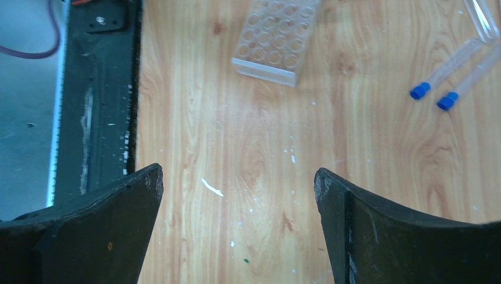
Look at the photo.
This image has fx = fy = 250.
Horizontal side of the fingertips where the tiny blue-capped tube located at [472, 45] appears: right
Looking at the image, the tiny blue-capped tube is positioned relative to the blue cap located at [418, 93] in this vertical direction: up.
In the image, the sideways direction toward the blue cap located at [418, 93] for the gripper is right.
